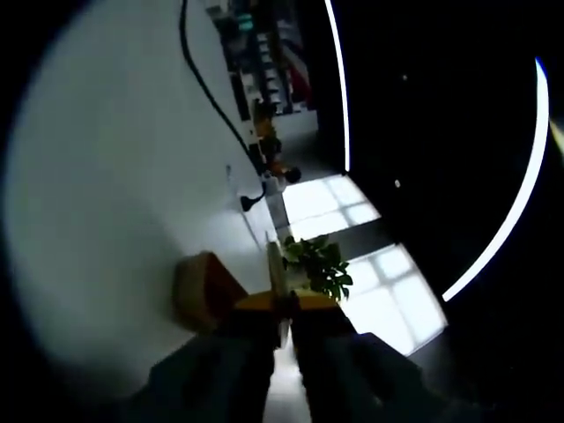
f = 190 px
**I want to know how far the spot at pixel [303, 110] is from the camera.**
450.7 cm.

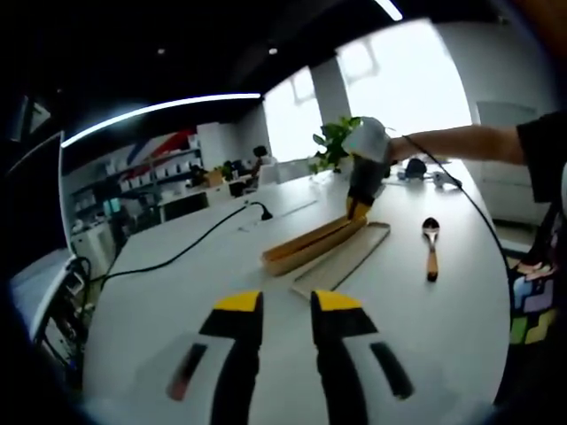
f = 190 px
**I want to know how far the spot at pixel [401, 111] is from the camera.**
183.5 cm.

